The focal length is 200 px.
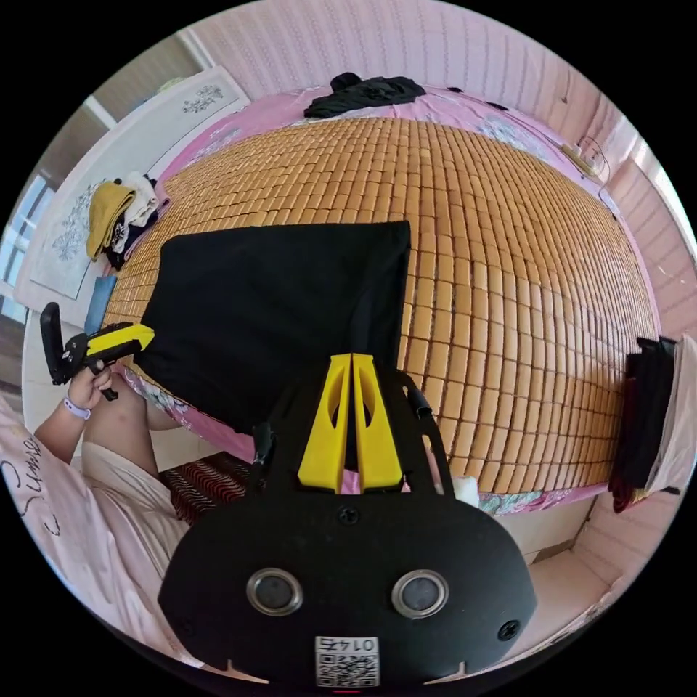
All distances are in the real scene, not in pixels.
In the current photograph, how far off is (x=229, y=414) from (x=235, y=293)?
17.4cm

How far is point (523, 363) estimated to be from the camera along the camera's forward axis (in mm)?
202

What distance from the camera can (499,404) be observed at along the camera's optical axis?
0.20 metres

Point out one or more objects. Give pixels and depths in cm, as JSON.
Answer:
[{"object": "black short sleeve", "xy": [283, 305], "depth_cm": 25.2}, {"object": "bamboo mat", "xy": [508, 254], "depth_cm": 22.7}]

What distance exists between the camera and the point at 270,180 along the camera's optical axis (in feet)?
1.08

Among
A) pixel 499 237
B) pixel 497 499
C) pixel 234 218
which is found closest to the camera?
pixel 497 499

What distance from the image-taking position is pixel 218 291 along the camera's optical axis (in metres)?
0.28

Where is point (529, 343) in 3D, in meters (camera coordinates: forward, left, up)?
(0.204, -0.241, 0.015)

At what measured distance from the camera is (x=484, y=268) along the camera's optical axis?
228 mm

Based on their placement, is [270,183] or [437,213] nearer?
[437,213]

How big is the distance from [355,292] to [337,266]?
0.05m

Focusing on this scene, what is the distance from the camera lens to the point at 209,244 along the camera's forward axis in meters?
0.30

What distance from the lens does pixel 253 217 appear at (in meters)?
0.31

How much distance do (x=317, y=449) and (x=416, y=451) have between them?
0.04 m

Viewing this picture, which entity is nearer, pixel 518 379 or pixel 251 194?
pixel 518 379

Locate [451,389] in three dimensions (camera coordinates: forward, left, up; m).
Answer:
(0.211, -0.118, -0.039)

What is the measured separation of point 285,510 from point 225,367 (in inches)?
10.16

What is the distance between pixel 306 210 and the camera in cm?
29.5
